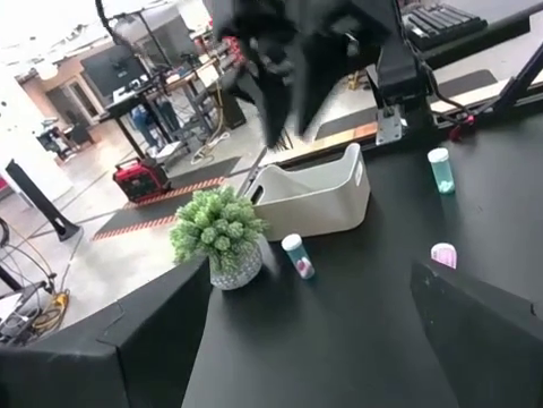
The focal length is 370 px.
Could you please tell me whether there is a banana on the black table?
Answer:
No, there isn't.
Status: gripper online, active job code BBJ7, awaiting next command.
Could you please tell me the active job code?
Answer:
BBJ7
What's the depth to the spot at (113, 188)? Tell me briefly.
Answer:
15ft, roughly.
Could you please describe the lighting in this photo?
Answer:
The lighting is bright, with the background at the upper left looking washed out.
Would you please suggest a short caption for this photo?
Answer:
Robot workspace with potted plant and bin
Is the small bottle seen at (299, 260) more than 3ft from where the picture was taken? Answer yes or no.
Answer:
No
